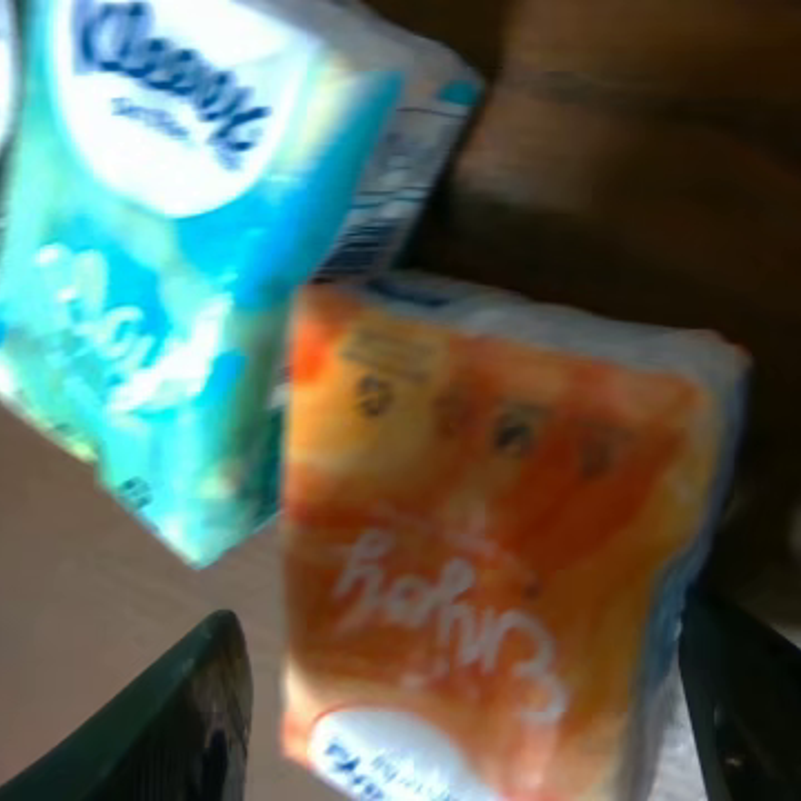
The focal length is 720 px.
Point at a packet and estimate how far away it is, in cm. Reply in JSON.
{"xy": [510, 426], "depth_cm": 7.4}
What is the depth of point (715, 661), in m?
0.082
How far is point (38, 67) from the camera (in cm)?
8.7
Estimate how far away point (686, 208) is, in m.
0.088
